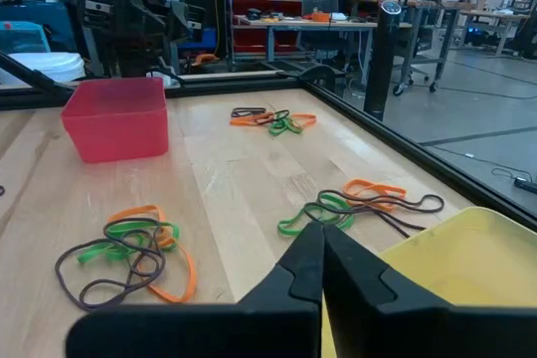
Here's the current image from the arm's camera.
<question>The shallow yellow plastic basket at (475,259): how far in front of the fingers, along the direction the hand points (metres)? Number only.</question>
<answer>0.137</answer>
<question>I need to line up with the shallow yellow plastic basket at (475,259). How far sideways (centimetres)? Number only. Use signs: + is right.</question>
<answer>14.5</answer>
